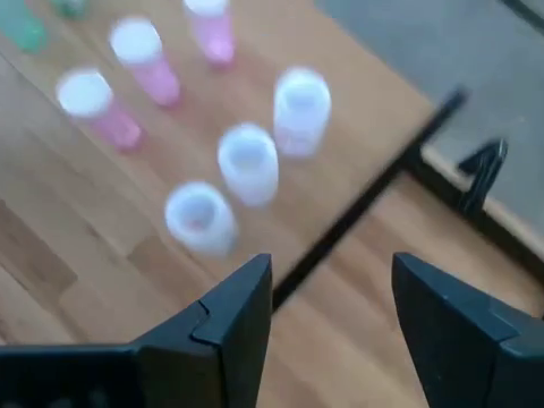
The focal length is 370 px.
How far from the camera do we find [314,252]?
0.825 feet

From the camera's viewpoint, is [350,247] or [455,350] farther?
[350,247]

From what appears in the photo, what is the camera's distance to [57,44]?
0.28 meters

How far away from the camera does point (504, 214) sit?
15.30 inches

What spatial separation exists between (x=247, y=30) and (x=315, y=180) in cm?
13.2

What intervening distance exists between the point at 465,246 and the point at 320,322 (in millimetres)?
185

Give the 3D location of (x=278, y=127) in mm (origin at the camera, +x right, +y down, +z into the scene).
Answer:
(5, -47, 228)

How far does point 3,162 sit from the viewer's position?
1.369 feet

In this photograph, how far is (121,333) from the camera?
1.237ft

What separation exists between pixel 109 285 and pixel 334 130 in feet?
0.91

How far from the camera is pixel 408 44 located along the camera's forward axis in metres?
1.36

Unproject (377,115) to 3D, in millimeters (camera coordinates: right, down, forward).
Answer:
(81, -67, 272)

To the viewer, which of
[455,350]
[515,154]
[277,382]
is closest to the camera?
[455,350]

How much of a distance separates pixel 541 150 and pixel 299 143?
142.9 centimetres

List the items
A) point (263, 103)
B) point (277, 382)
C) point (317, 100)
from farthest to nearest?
point (277, 382) → point (263, 103) → point (317, 100)

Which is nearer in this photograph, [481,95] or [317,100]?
[317,100]

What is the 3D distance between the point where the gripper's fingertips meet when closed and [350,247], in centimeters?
29.7

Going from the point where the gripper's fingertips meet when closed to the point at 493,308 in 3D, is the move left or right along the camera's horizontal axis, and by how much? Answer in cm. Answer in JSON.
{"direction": "right", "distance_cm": 2.2}

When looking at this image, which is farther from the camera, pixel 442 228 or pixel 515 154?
pixel 515 154

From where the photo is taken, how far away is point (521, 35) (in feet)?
4.51

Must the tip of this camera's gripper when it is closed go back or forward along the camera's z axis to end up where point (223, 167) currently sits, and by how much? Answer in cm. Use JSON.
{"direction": "forward", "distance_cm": 9.3}

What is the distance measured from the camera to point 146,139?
10.57 inches

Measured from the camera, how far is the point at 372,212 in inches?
15.95

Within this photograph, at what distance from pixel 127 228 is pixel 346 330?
0.25 m

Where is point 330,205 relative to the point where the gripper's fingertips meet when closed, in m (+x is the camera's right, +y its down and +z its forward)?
(0.022, -0.018, 0.149)

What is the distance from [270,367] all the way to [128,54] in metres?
0.30

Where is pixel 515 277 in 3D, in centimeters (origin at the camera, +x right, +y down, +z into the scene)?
(27.4, 8.3, 38.9)
